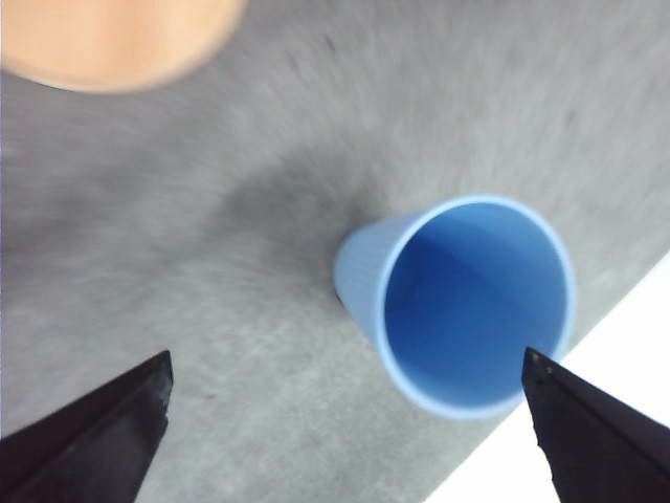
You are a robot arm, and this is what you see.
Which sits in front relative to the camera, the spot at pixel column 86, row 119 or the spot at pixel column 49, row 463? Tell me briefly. the spot at pixel column 49, row 463
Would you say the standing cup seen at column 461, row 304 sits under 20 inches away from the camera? yes
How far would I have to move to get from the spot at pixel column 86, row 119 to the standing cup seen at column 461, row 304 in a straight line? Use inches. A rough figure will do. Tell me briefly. roughly 8 inches
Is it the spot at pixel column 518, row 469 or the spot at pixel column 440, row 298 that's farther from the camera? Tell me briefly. The spot at pixel column 518, row 469 is farther.
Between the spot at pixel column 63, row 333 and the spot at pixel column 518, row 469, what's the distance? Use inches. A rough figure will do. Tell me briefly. Estimated: 11 inches.
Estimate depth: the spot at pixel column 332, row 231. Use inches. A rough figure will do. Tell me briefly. Estimated at 11 inches.
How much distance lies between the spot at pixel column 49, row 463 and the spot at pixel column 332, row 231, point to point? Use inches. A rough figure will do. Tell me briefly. ~8 inches
